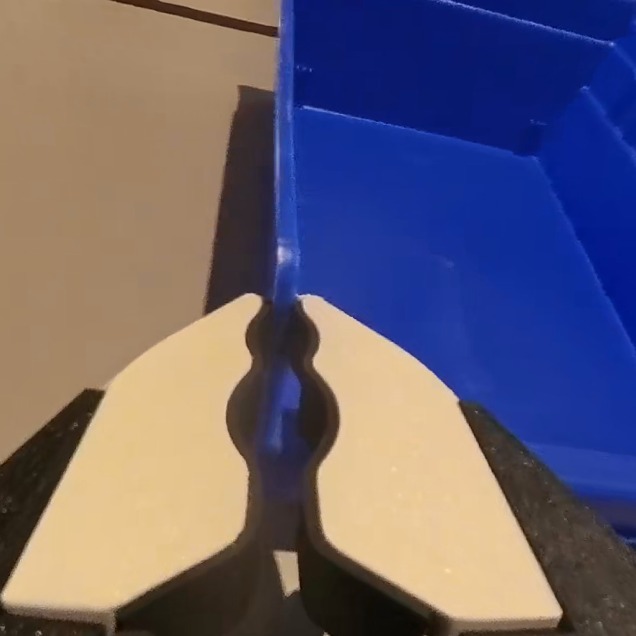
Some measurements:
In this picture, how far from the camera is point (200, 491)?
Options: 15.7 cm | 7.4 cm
7.4 cm
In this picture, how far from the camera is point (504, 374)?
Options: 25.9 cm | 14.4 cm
25.9 cm
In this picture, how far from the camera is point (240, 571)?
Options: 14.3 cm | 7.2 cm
7.2 cm
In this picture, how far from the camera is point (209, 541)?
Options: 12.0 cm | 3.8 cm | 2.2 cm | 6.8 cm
6.8 cm
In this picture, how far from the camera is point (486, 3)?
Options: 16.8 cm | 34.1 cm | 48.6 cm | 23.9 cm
34.1 cm
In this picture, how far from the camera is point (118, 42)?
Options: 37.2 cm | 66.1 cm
37.2 cm
